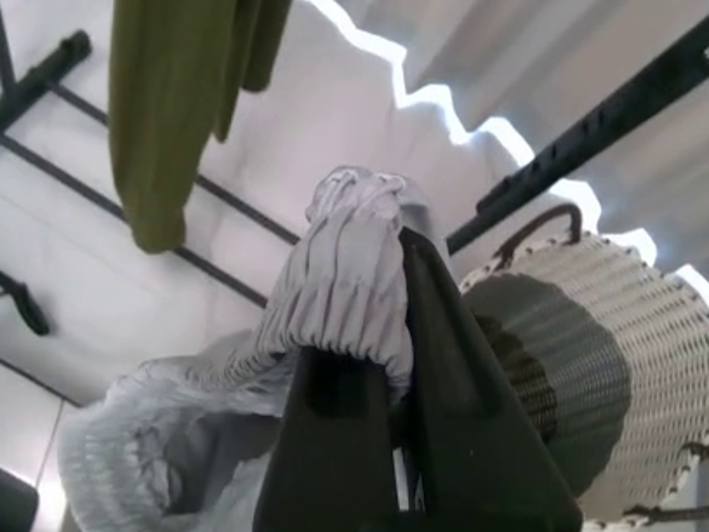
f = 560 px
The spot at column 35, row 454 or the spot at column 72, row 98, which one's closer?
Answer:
That would be the spot at column 35, row 454.
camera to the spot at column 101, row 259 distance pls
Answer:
Around 92.5 centimeters.
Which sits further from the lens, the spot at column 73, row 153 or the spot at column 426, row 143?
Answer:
It would be the spot at column 426, row 143.
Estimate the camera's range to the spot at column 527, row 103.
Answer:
Approximately 131.6 centimeters.
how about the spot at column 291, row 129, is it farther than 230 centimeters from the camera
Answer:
No
